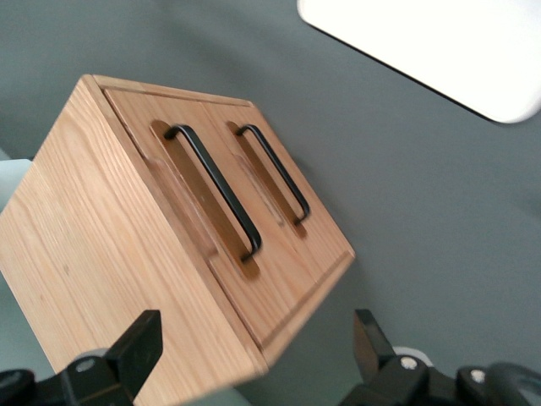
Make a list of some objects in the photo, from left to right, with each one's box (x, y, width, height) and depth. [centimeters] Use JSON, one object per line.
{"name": "wooden drawer cabinet", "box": [0, 75, 354, 330], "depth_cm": 31.3}
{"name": "white rectangular board", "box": [298, 0, 243, 123], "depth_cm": 42.3}

